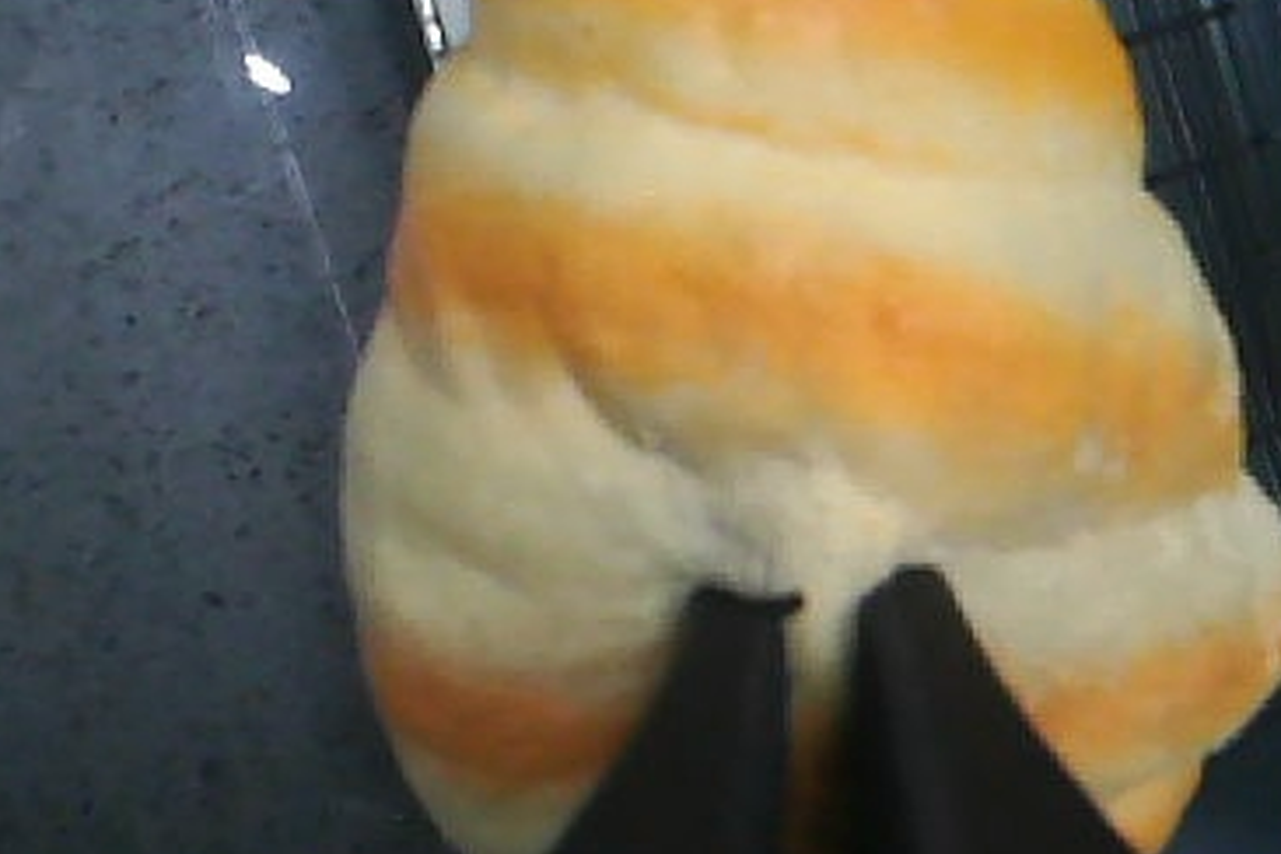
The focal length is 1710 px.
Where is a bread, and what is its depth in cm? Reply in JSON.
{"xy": [796, 285], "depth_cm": 11.3}
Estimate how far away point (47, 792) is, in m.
0.242
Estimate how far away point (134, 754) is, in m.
0.250
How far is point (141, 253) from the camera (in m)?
0.260
